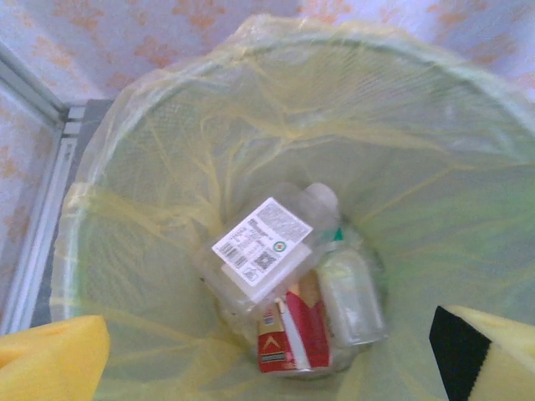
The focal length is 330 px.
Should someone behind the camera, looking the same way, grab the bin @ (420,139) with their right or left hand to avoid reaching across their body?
Right.
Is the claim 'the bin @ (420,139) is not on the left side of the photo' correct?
Yes.
